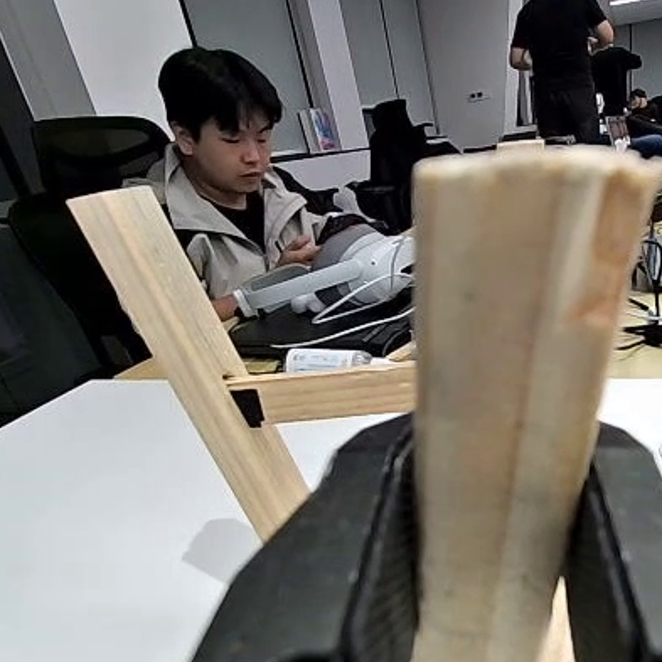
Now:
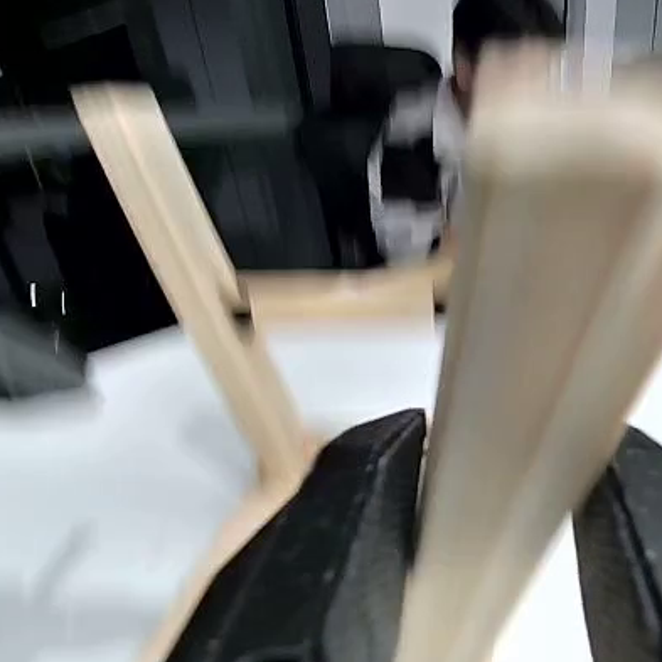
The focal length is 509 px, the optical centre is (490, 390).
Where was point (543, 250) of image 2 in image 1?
moved
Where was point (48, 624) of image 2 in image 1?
out of view
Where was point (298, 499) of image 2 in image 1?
on the gripper
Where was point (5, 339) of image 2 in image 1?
out of view
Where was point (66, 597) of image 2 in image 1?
out of view
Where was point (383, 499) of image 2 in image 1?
on the gripper
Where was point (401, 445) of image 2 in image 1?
on the gripper
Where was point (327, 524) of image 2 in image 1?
on the gripper
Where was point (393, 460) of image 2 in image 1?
on the gripper
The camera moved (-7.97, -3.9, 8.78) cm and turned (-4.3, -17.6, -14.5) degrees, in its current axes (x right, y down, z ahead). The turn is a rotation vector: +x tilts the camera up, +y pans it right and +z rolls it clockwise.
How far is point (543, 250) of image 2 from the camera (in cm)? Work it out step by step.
Same point in image 1: it moved, so can't triangulate
Estimated depth ~ 5.5 cm
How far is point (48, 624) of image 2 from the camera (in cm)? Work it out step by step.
Same point in image 1: out of view, so can't triangulate
Estimated depth ~ 24.6 cm
